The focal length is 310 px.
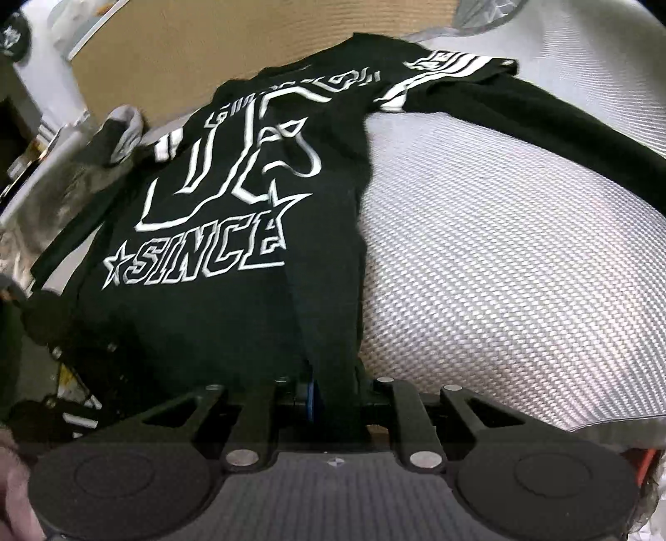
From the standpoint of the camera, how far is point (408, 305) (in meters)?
0.160

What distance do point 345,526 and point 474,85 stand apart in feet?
1.118

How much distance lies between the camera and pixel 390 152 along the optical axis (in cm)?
24.1

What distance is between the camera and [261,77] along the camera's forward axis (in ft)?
1.608

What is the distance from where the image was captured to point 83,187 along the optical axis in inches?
19.35

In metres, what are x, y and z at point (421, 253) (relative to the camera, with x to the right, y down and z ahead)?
(0.048, -0.026, 0.174)

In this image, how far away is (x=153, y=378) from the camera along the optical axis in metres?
0.193

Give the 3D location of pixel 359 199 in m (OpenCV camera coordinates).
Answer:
(0.017, -0.071, 0.218)

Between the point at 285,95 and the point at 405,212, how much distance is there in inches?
12.10

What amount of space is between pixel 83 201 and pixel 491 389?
0.783 metres

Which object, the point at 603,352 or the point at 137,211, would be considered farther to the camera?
the point at 137,211

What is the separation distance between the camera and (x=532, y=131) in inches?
7.66

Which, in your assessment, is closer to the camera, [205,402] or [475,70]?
[205,402]

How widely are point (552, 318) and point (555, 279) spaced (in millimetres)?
23

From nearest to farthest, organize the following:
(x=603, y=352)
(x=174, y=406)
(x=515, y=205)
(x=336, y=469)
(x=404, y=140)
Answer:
(x=336, y=469) → (x=174, y=406) → (x=603, y=352) → (x=515, y=205) → (x=404, y=140)

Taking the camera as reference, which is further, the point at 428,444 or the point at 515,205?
the point at 515,205

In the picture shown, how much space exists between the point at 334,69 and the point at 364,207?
14.06 inches

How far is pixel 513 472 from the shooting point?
5.0 centimetres

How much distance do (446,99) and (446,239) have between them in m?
0.176

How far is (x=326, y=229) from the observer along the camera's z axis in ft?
0.571

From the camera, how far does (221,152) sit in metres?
0.361

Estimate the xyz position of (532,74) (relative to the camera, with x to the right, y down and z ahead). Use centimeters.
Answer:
(23.3, -26.6, 24.4)

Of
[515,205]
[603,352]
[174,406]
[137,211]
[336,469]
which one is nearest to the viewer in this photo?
[336,469]
